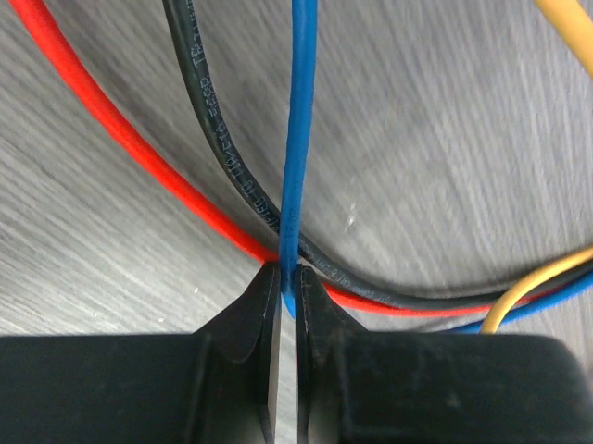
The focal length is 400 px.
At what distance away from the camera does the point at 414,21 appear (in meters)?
0.116

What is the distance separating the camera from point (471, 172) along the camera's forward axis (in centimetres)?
15.7

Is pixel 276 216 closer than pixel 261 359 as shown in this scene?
No

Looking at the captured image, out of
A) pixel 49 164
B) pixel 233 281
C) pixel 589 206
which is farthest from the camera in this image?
pixel 589 206

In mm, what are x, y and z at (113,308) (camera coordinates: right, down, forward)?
(-66, 31, 144)

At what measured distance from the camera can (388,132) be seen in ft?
0.444

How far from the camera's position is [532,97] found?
14.5 cm

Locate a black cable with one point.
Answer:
(214, 139)

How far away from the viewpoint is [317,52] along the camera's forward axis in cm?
11.3

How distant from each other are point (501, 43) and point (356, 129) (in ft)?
0.177

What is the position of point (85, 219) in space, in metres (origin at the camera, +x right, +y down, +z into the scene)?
(-0.065, -0.001, 0.121)

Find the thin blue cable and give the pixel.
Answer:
(299, 139)

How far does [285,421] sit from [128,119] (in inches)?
7.36

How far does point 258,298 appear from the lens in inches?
4.19

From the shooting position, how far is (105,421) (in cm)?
3.0

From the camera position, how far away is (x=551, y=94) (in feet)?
0.481

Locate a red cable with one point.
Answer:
[119, 130]

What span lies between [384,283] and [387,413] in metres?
0.154

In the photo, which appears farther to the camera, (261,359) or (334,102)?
(334,102)
